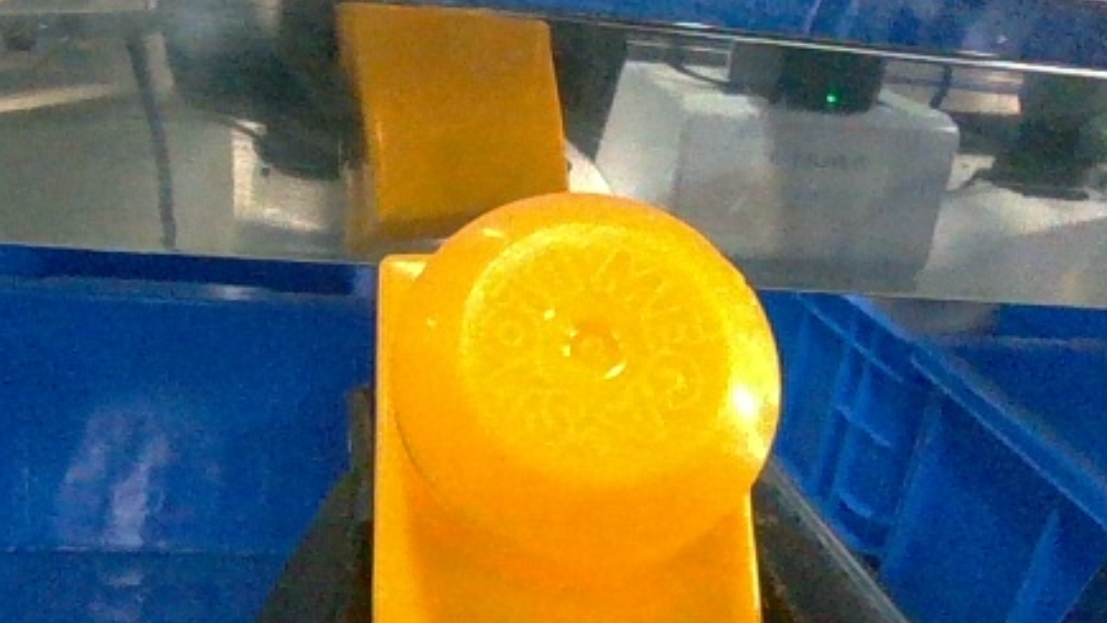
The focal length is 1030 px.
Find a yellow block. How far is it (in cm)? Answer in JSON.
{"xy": [578, 364], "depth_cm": 6.8}
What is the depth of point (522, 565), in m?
0.071
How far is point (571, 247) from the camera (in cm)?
7.2
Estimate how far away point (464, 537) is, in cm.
7.3
